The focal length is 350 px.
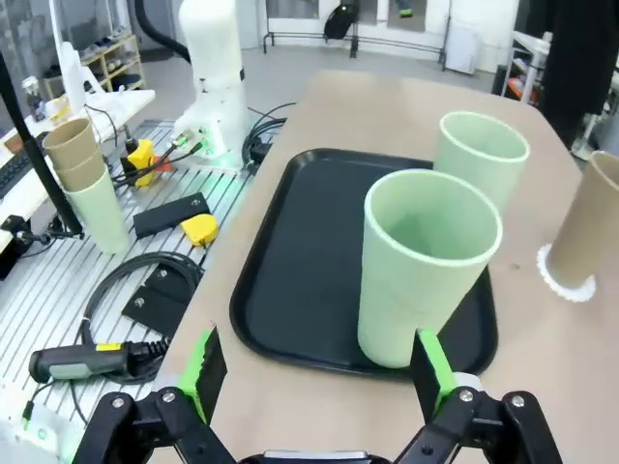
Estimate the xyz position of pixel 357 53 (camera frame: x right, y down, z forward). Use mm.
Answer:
(522, -2111, 3539)

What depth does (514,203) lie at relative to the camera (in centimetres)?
45.9

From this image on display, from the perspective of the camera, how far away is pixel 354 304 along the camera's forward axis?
0.345 meters

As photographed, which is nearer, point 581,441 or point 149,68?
point 581,441

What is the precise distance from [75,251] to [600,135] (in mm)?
3498

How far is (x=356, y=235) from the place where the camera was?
0.411 m

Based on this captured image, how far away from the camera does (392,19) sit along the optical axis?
10.666 ft

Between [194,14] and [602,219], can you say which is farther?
[194,14]

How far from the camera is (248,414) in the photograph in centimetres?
26.8

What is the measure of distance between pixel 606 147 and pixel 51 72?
5010mm

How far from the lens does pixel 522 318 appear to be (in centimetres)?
32.8

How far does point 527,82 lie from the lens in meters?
2.223

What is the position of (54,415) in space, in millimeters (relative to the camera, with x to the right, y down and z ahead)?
(-360, 244, 355)

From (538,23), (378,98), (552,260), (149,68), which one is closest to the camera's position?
(552,260)

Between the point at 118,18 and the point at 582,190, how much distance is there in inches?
163.25

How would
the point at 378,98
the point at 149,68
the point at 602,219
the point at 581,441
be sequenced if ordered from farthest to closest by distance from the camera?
the point at 149,68 → the point at 378,98 → the point at 602,219 → the point at 581,441

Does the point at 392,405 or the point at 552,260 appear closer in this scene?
the point at 392,405

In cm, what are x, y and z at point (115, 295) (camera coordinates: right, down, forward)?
(-32.7, 9.0, 52.2)

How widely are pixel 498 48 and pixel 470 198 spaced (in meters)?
4.222

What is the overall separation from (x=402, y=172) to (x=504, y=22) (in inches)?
165.58

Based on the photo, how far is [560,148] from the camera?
593 mm

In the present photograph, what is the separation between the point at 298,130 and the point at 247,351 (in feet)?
1.341

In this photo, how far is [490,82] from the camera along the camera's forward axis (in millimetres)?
3166
